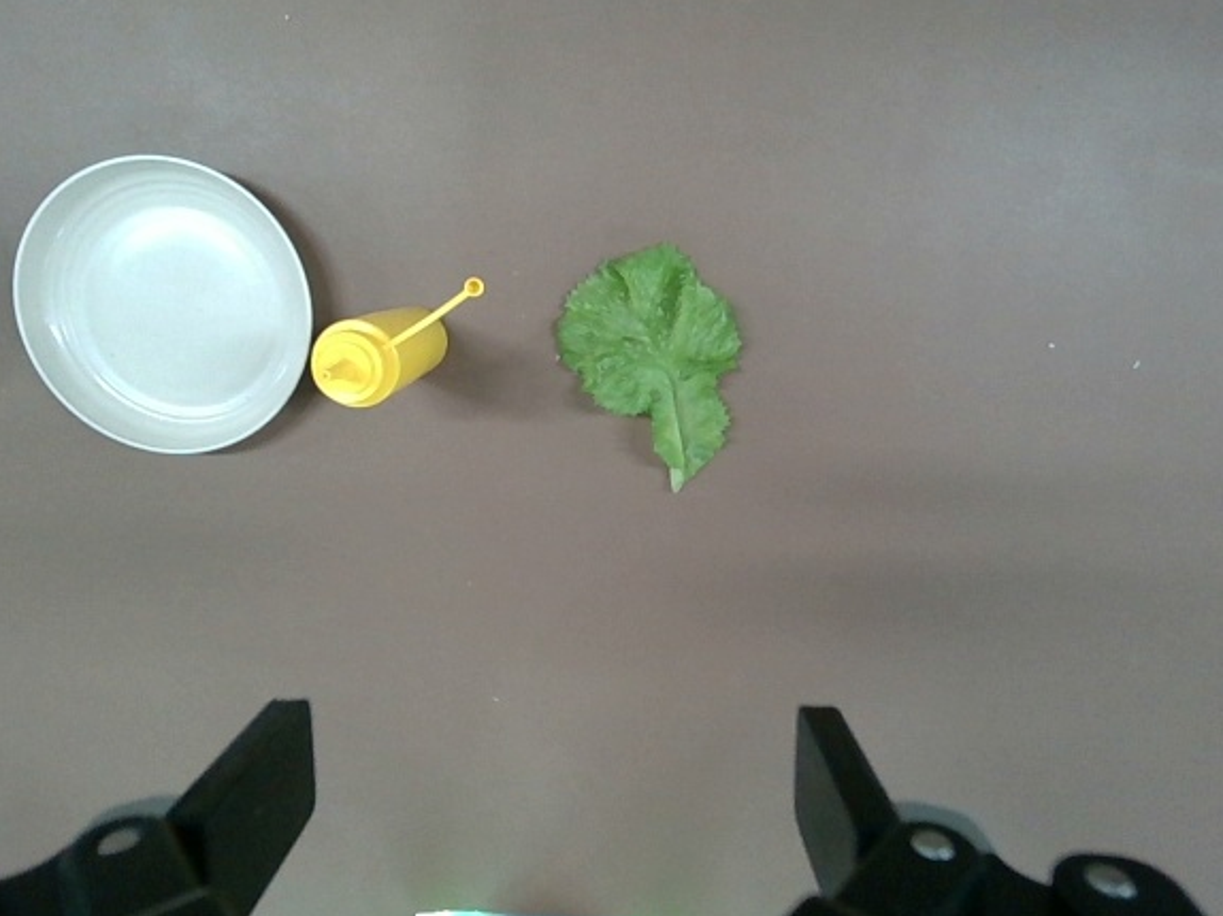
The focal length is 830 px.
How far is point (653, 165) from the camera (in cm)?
55.6
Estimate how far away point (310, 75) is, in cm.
54.1
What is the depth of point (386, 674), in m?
0.631
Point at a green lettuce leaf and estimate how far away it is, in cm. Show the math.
Pixel: (655, 346)
Endpoints: (591, 275), (728, 427)
Size in pixels = sqrt((728 - 591)**2 + (427 - 275)**2) = 205 px
Physical size ~ 14.3 cm
Depth = focal length * physical size / size in pixels = 830 * 14.3 / 205 = 57.9 cm
